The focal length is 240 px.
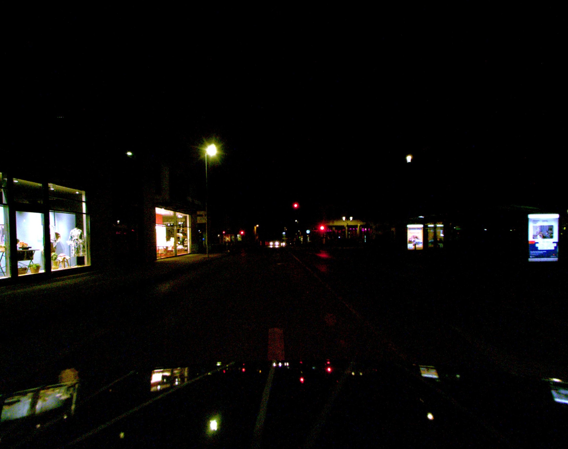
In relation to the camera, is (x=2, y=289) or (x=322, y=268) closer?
(x=2, y=289)

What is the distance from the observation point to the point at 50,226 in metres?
9.00

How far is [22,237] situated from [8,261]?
1597 mm

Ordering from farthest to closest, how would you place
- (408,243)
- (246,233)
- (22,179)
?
(246,233) → (408,243) → (22,179)

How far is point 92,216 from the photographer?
10170 millimetres

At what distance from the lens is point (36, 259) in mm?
8450

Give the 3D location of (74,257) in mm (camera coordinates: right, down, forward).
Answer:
(-8800, 1384, 9406)

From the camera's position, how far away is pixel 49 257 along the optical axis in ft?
27.1

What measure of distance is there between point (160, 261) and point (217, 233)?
37.9 m

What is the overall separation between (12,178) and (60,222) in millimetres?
2746

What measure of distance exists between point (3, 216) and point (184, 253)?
13.9m

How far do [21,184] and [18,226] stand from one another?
1.66 meters

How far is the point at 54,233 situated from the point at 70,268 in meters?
1.62

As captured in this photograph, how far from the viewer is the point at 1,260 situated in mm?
7291

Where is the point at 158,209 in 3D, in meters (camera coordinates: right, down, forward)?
(-9.12, -1.03, 16.82)

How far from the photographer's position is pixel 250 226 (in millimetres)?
58479

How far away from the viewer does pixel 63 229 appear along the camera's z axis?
31.4ft

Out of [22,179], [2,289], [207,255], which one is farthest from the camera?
[207,255]

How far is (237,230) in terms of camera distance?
5271 centimetres

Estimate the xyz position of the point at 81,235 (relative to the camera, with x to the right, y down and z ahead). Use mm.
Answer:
(-8865, 508, 9909)

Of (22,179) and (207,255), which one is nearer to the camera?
(22,179)

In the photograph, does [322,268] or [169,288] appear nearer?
[169,288]

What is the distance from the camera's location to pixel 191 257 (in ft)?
59.6
